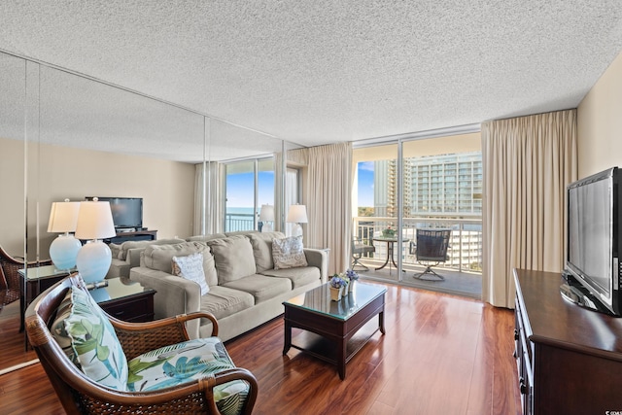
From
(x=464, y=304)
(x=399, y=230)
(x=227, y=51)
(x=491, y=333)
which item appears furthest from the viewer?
(x=399, y=230)

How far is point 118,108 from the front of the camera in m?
2.87

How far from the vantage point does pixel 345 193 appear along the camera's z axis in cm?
486

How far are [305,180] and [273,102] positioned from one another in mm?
2402

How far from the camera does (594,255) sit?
1.51 meters

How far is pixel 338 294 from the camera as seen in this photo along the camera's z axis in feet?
7.96

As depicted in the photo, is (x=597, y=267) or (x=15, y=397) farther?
(x=15, y=397)

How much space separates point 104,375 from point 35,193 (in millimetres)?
2079

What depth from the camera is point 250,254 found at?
338 centimetres

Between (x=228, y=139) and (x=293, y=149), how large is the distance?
5.05ft

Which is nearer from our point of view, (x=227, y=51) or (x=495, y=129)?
(x=227, y=51)

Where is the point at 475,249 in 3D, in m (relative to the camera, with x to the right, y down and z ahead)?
(2.95, 0.75, 4.90)

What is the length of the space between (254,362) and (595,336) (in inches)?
82.2

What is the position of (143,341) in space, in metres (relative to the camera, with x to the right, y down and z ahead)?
(-0.97, 0.78, 1.59)

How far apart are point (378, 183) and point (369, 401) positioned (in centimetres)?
405

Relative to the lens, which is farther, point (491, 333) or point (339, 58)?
point (491, 333)

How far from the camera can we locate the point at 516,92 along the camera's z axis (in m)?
2.72

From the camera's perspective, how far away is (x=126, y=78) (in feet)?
8.16

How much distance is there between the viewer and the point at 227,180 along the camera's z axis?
3.91m

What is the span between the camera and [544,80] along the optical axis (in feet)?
8.00

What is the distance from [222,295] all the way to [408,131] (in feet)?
11.3

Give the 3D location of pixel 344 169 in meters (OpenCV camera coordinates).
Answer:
(0.59, -0.67, 4.86)

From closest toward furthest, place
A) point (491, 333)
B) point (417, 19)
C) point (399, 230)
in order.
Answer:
point (417, 19)
point (491, 333)
point (399, 230)
